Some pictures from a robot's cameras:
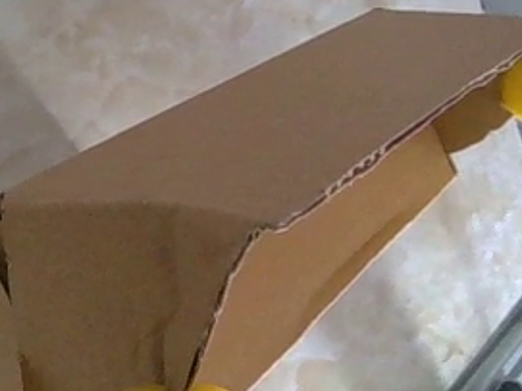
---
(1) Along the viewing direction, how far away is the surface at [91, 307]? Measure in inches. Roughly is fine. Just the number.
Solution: 4
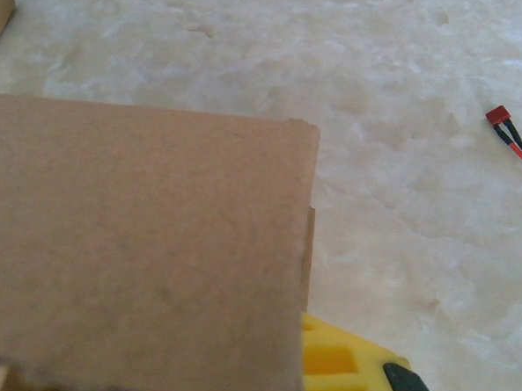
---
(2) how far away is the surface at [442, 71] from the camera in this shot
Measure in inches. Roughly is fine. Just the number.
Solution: 12
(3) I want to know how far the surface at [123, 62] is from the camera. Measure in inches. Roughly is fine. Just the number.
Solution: 13
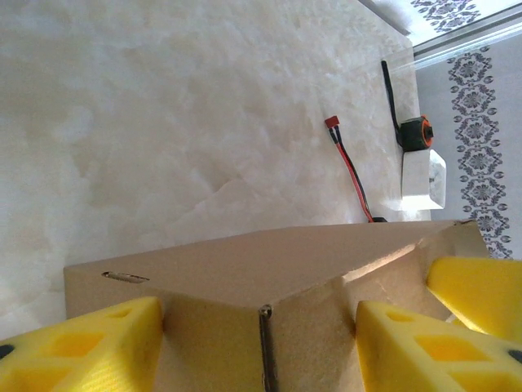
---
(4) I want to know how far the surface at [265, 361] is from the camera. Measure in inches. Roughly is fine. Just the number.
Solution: 3
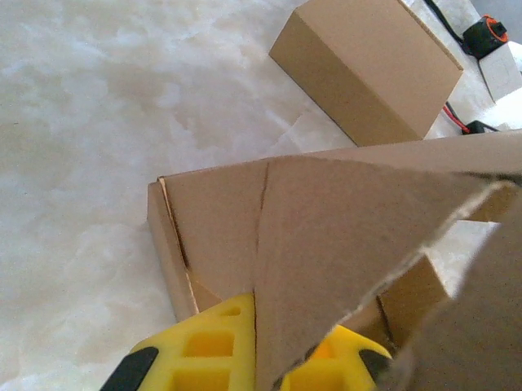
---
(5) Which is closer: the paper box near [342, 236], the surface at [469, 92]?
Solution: paper box near [342, 236]
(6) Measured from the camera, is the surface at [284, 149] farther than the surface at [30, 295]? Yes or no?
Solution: yes
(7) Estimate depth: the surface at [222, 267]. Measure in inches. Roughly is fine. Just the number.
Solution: 4
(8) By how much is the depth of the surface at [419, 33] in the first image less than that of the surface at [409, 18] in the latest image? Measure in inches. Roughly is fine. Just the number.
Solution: 5
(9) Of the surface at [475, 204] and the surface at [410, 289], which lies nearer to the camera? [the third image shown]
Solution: surface at [410, 289]
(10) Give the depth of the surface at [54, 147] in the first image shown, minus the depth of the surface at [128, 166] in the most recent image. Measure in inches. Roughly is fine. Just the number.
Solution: 4
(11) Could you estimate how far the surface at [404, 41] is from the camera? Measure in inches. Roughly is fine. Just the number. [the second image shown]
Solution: 12
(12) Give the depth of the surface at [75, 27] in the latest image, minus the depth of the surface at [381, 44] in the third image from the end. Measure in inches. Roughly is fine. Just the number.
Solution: -3
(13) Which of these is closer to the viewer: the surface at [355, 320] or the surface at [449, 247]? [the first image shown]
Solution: surface at [355, 320]
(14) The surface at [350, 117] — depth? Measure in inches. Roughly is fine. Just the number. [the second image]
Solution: 11
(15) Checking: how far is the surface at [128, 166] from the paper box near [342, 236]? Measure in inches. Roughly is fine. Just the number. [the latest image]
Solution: 7
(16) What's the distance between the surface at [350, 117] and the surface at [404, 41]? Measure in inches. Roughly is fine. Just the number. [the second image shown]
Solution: 4
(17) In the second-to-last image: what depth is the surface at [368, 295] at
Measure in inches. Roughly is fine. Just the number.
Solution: 4
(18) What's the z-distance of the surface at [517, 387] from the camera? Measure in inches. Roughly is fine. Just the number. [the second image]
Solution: 8
